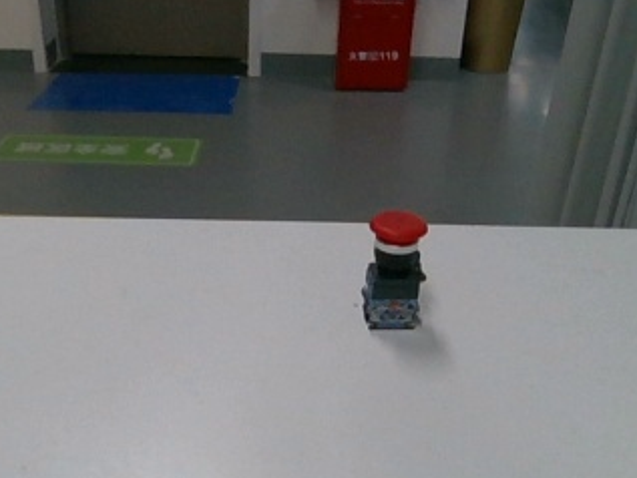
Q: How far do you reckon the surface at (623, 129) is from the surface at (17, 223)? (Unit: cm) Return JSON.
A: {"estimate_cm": 127}
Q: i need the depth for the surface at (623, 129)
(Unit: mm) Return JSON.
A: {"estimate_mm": 1610}
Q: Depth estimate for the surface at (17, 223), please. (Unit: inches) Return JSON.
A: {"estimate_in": 27}
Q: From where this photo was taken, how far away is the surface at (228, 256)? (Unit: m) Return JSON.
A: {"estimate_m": 0.64}
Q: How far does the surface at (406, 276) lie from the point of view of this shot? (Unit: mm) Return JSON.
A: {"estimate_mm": 535}
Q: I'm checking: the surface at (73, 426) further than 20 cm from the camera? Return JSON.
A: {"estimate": true}
